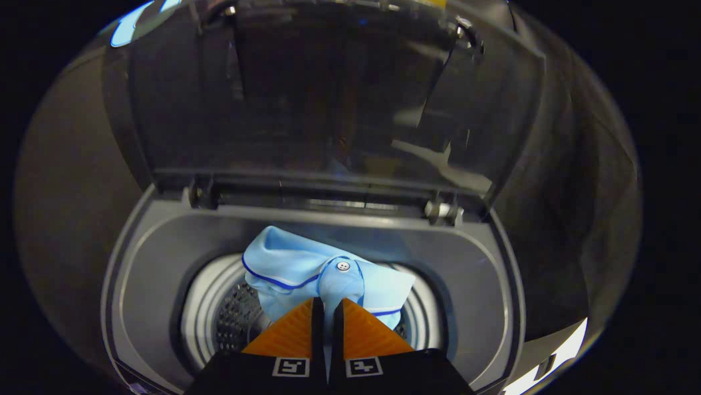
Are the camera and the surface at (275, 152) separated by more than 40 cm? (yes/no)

No

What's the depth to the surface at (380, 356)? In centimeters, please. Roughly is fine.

Approx. 6 cm

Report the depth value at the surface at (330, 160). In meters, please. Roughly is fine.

Approx. 0.21 m

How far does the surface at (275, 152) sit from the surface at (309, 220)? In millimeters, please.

Approx. 84 mm

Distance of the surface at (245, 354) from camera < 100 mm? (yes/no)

Yes

